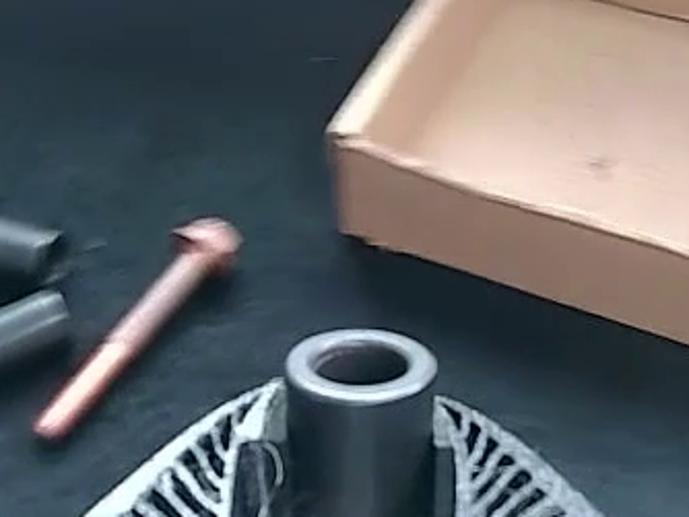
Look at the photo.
- Which lies at a shorter distance from the camera: the spot at (x=100, y=151) or the spot at (x=217, y=291)?
= spot at (x=217, y=291)
- How far away from the viewer does the dark sleeve at (x=362, y=505) sit (centimetres)?
= 11.9
- Please compute the straight-line distance between the spot at (x=440, y=225) and the dark sleeve at (x=362, y=505). Give it in centimetres.
= 16.8
- From the camera, how far is the spot at (x=170, y=58) (centimetres)?
= 38.4
- Can you see whether the spot at (x=440, y=225) or the spot at (x=102, y=159) is farther from the camera?
= spot at (x=102, y=159)
